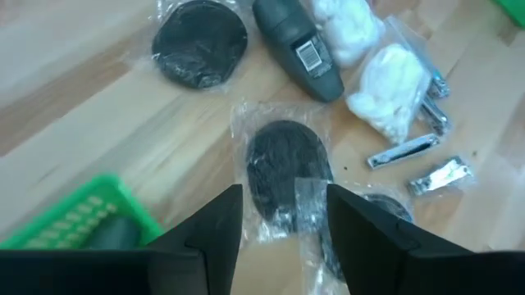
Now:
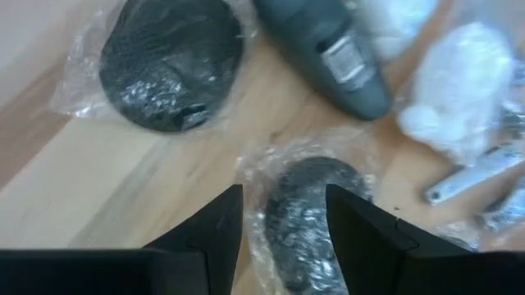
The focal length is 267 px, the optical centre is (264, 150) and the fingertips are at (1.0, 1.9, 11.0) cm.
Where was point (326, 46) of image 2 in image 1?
[298, 45]
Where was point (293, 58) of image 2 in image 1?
[277, 53]
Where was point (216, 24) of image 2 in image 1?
[231, 28]
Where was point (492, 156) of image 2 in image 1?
[417, 140]
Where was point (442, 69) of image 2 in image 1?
[377, 70]
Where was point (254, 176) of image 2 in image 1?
[242, 126]
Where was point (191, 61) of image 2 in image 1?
[211, 46]
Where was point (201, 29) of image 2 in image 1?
[221, 28]
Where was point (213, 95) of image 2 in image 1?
[222, 68]
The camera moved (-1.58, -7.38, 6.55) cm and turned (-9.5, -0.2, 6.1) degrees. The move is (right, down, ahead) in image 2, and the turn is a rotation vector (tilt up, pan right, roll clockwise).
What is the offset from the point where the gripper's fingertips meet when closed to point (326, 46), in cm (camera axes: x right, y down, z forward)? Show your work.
Same point in image 1: (298, 45)
Lens distortion: small
Corrected for the turn = (298, 45) rotated by (9.5, 0.2, -6.1) degrees = (287, -14)
Shift in y = -14 - 46 = -60 px
Pixels from centre = -14 - 150 = -164 px
Depth = (focal length * move down - pixels from centre * move ahead) / shift = (267 * (-7.38) - (-164) * 6.55) / (-60) = (-1970.46 - (-1074.2)) / (-60) = -896.26 / (-60) = 14.9 cm
Right of the camera = (x - centre x) * depth / focal length = (326 - 264) * 14.9 / 267 = 3.5 cm
Down from the camera = (y - centre y) * depth / focal length = (46 - 150) * 14.9 / 267 = -5.8 cm
From the fingertips = (right, down, depth) - fingertips = (3.5, -5.8, 14.9) - (1.0, 1.9, 11.0) = (2.5, -7.7, 3.9) cm
Would closing now pinch that exact spot? no
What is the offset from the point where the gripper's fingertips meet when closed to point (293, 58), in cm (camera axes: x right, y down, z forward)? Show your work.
Same point in image 1: (277, 53)
Lens distortion: small
Corrected for the turn = (277, 53) rotated by (9.5, 0.2, -6.1) degrees = (265, -2)
Shift in y = -2 - 58 = -60 px
Pixels from centre = -2 - 150 = -152 px
Depth = (focal length * move down - pixels from centre * move ahead) / shift = (267 * (-7.38) - (-152) * 6.55) / (-60) = (-1970.46 - (-995.6)) / (-60) = -974.86 / (-60) = 16.2 cm
Right of the camera = (x - centre x) * depth / focal length = (293 - 264) * 16.2 / 267 = 1.8 cm
Down from the camera = (y - centre y) * depth / focal length = (58 - 150) * 16.2 / 267 = -5.6 cm
From the fingertips = (right, down, depth) - fingertips = (1.8, -5.6, 16.2) - (1.0, 1.9, 11.0) = (0.8, -7.5, 5.2) cm
Would closing now pinch that exact spot? no
